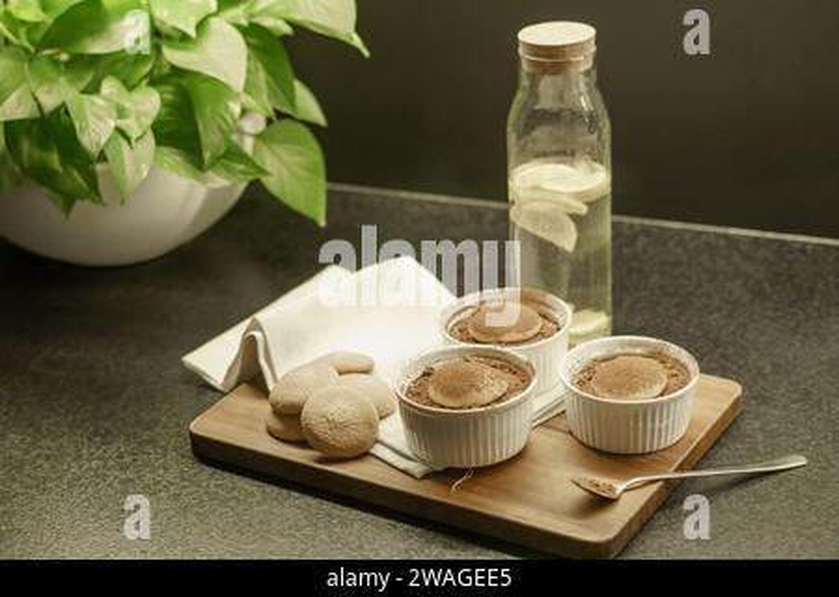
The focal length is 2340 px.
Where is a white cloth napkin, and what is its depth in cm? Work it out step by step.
Pixel: (343, 325)
Endpoints: (187, 355), (560, 392)
Apparent span = √((560 − 187)² + (392 − 355)²) = 375 px
Physical span ≈ 28.5 cm
Distance from the camera = focal length × physical span / apparent span = 2340 × 28.5 / 375 = 177.8 cm
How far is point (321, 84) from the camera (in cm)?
210.0
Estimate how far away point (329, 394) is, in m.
1.641
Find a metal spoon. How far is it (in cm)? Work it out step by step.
Pixel: (685, 474)
Endpoints: (573, 482), (806, 461)
Apparent span = √((806 − 573)² + (482 − 461)²) = 234 px
Physical span ≈ 15.5 cm
Distance from the camera = focal length × physical span / apparent span = 2340 × 15.5 / 234 = 155.0 cm
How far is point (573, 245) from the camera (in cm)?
173.2
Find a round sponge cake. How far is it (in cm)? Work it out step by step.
Pixel: (340, 422)
Endpoints: (302, 409), (377, 435)
Apparent span = √((377 − 302)² + (435 − 409)²) = 79 px
Physical span ≈ 5.5 cm
Distance from the camera = focal length × physical span / apparent span = 2340 × 5.5 / 79 = 162.9 cm
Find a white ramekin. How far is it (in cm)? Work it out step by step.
Pixel: (465, 424)
Endpoints: (399, 415), (532, 420)
Apparent span = √((532 − 399)² + (420 − 415)²) = 133 px
Physical span ≈ 9.0 cm
Distance from the camera = focal length × physical span / apparent span = 2340 × 9.0 / 133 = 158.3 cm
